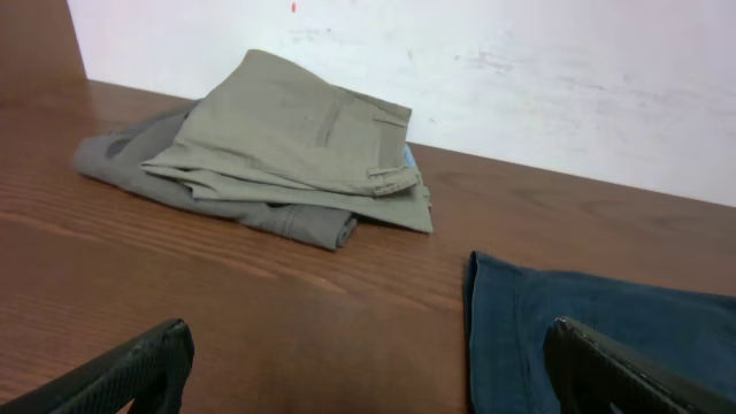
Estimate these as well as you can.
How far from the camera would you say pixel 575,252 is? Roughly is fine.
about 42 cm
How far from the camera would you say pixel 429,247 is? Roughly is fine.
about 39 cm
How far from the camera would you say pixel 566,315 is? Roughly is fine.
about 33 cm
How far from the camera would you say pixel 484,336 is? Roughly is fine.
about 29 cm
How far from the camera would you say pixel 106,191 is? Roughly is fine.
about 38 cm
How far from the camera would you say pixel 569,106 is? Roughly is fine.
about 54 cm
